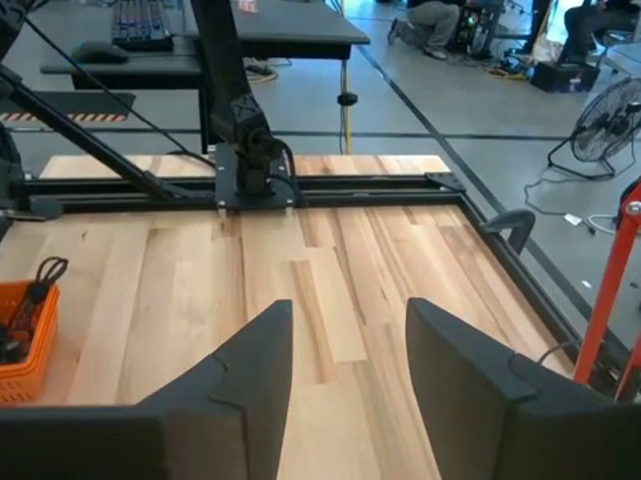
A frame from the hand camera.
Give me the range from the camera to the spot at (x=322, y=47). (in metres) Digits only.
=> 1.115
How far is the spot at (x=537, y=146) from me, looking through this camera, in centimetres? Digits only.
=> 320.3
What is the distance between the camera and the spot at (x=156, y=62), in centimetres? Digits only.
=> 104.3
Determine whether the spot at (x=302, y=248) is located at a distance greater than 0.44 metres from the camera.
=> yes
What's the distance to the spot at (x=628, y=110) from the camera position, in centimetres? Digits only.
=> 275.7
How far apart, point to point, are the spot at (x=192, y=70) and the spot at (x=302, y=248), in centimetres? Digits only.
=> 64.2
